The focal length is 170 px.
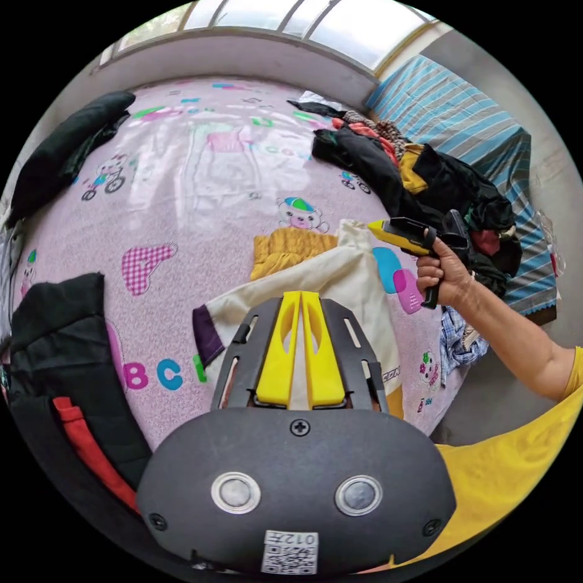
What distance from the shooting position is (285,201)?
50.5 centimetres

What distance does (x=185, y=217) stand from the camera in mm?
374

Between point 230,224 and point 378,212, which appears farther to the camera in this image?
point 378,212

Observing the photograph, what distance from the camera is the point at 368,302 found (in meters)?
0.38

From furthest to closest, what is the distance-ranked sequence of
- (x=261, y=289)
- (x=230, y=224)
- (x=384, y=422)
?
1. (x=230, y=224)
2. (x=261, y=289)
3. (x=384, y=422)

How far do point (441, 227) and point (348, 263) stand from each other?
807 millimetres

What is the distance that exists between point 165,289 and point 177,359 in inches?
5.78

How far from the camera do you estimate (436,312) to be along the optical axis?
66.9 cm

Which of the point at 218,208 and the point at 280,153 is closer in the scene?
the point at 218,208

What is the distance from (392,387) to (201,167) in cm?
85.6

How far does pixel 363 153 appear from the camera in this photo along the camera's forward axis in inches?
26.92

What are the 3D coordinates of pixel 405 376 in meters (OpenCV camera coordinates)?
(0.395, 0.294, 0.481)

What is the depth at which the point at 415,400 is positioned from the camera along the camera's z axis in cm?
46.7

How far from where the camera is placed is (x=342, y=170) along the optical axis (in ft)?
2.31

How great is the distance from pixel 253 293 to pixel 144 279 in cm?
26.0

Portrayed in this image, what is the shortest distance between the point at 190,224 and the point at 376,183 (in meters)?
0.84

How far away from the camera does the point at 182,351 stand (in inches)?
11.25

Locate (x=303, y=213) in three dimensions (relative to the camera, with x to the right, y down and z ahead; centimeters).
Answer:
(3.8, -24.4, 51.5)

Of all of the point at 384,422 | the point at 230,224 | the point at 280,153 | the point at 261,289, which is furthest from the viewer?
the point at 280,153

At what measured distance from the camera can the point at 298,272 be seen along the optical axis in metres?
0.32

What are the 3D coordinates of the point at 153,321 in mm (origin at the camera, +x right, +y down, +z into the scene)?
(-282, 58, 287)

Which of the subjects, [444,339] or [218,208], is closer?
[218,208]

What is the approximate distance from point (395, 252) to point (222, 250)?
26.27 inches
